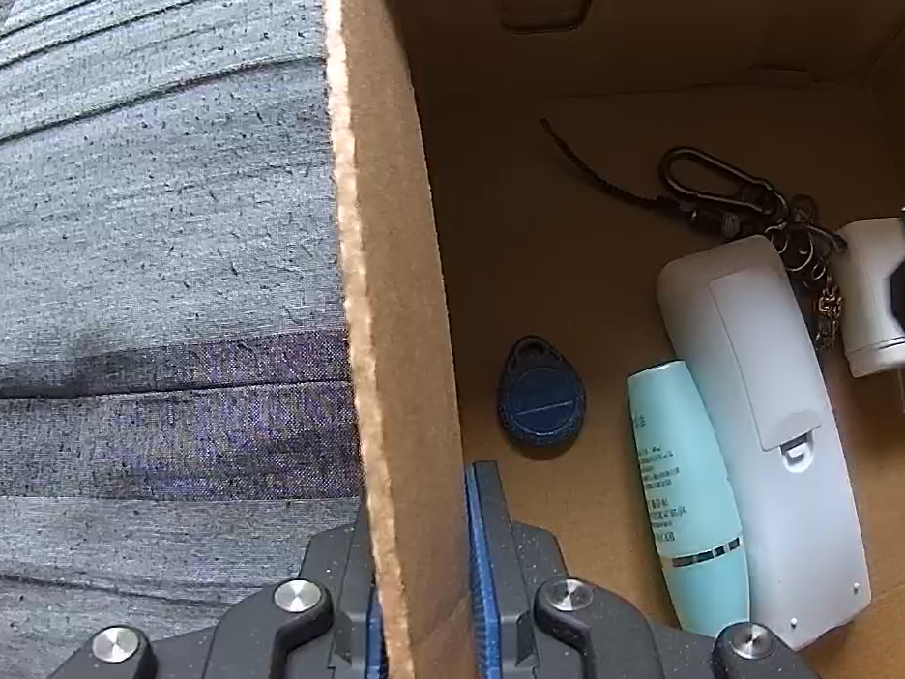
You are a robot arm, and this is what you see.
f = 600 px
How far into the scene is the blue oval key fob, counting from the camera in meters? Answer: ~0.176 metres.
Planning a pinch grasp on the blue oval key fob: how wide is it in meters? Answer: ~0.028 metres.
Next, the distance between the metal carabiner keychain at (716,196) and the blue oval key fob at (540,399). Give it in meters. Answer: ~0.095 metres.
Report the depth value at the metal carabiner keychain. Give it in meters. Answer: ~0.186 metres.
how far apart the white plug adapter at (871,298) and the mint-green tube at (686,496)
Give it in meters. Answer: ~0.093 metres.
